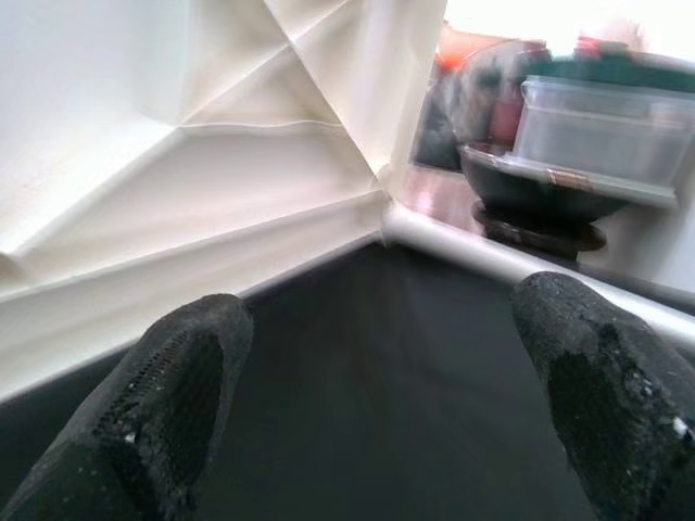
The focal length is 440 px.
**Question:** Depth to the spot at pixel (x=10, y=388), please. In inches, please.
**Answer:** 8.0 inches.

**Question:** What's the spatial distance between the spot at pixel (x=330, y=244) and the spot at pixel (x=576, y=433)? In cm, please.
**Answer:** 37.3 centimetres.

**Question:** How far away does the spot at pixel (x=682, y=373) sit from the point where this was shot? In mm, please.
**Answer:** 61 millimetres.

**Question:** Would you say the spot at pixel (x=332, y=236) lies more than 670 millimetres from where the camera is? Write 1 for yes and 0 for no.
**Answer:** 0

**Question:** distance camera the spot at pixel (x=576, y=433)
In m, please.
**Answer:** 0.074 metres.

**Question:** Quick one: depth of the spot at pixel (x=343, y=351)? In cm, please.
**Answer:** 29.0 centimetres.

